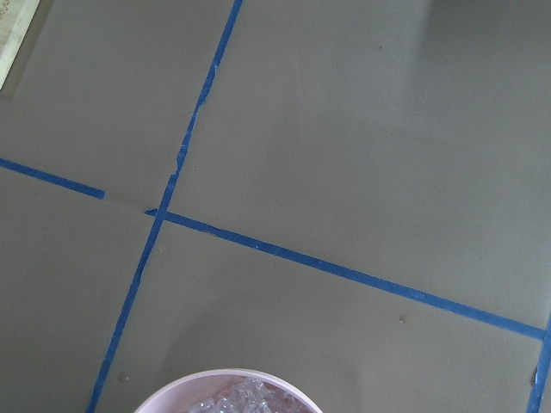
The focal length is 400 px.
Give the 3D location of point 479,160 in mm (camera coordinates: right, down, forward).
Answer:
(204, -45, 400)

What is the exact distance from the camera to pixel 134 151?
45.4 centimetres

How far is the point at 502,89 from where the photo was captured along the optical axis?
40.8 cm

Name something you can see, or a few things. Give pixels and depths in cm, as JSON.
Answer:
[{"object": "little ice", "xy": [244, 397], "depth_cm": 35.8}]

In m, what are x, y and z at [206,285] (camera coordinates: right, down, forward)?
(-0.074, 0.084, 0.419)

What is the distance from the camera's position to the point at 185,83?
459 mm

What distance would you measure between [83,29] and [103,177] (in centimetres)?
19.3

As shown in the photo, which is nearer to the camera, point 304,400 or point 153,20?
point 304,400

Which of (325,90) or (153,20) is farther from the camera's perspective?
(153,20)

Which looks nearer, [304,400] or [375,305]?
[304,400]

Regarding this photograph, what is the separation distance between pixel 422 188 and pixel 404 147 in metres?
0.047

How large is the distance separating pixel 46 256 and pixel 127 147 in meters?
0.153

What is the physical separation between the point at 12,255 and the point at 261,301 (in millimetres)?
294

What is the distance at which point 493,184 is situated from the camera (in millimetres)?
395

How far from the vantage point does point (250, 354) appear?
401 millimetres

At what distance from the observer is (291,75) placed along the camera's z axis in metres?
0.442

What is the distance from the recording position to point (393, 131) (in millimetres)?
417

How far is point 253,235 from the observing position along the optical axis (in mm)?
420
